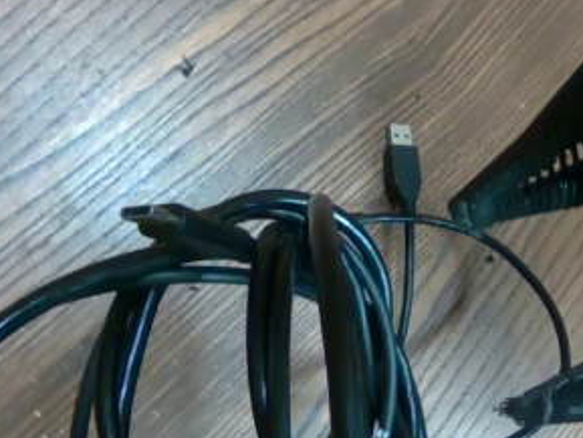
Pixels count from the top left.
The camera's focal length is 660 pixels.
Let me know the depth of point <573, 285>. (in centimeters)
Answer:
The depth is 35.6 cm.
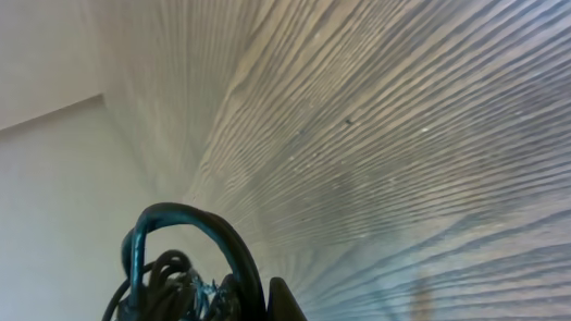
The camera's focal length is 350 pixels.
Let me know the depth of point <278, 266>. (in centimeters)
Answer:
The depth is 44.0 cm.
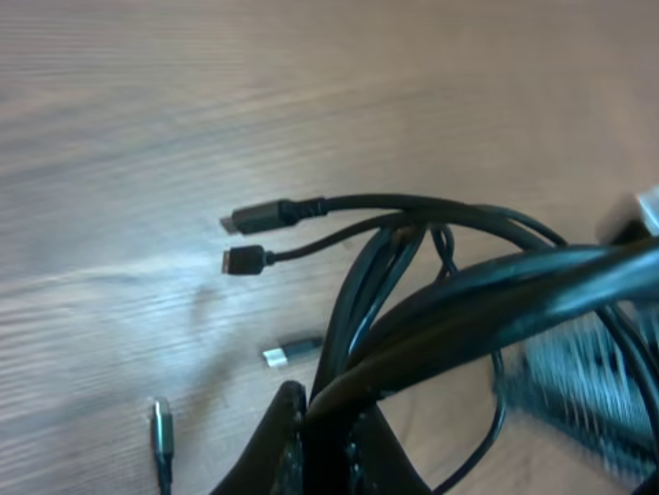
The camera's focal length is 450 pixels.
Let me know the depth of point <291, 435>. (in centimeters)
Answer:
The depth is 6.9 cm.
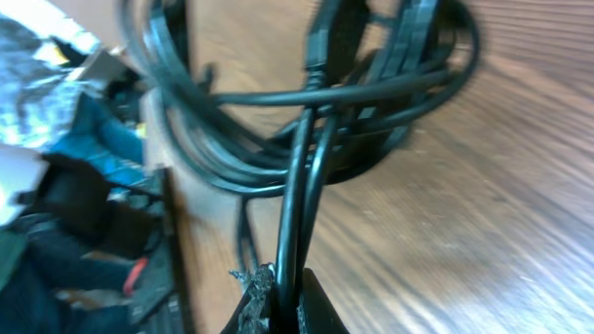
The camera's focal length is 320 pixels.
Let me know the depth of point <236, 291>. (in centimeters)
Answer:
The depth is 30.2 cm.
